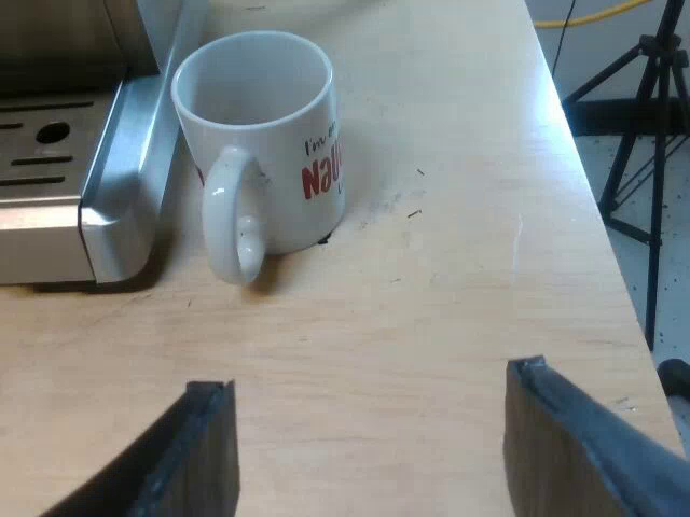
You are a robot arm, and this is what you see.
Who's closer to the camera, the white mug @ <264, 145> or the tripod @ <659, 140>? the white mug
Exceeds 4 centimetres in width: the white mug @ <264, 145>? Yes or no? yes
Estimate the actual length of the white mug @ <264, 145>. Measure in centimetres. 12 centimetres
